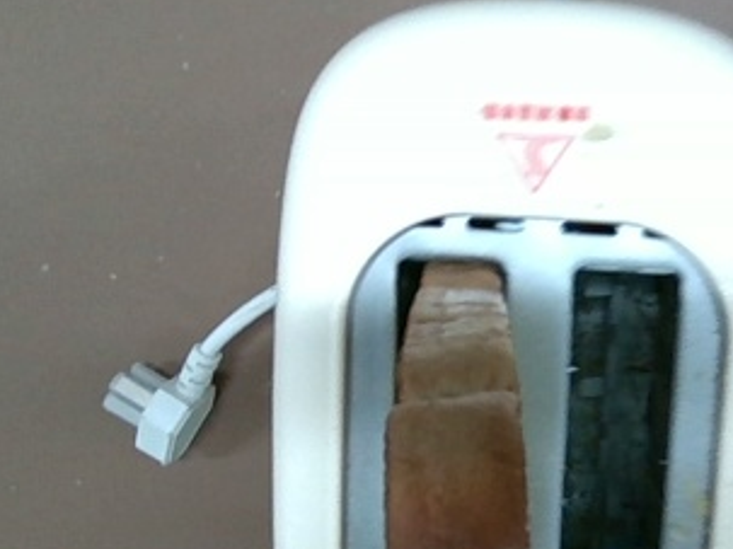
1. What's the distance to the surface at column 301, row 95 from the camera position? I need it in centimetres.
38.7 cm
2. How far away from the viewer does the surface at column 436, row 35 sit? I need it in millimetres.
217 mm
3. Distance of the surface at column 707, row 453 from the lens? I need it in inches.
8.4 in
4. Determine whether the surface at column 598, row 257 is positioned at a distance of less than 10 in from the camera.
yes
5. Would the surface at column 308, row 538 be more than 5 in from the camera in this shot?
yes
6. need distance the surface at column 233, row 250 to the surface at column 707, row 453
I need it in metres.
0.236 m
